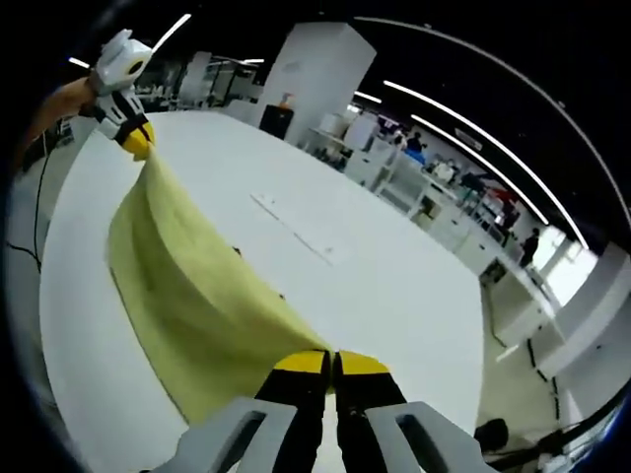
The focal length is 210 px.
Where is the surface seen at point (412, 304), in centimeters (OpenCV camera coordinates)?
(19.5, 11.4, 44.3)

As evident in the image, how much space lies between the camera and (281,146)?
1021mm

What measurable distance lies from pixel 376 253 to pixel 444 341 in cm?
28.2

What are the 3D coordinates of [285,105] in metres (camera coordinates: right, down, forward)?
(-0.547, -1.931, 2.191)

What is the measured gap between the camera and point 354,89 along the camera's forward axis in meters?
2.623

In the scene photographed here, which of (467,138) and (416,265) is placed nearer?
(416,265)

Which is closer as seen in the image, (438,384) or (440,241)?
(438,384)

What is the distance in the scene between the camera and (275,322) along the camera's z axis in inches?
4.84

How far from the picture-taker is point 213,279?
13.8 cm

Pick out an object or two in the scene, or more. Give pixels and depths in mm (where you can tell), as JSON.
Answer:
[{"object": "white tabletop", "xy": [394, 286], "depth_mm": 466}, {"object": "yellow cloth", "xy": [188, 305]}]

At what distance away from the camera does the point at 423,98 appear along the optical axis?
11.380 ft

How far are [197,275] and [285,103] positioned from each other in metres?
2.867

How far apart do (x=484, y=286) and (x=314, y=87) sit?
13.689 feet

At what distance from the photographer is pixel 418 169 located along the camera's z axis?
1925mm

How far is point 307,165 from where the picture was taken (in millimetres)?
899

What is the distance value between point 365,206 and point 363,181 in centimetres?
162.3

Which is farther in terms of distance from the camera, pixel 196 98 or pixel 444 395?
pixel 196 98

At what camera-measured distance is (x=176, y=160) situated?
1.657 ft
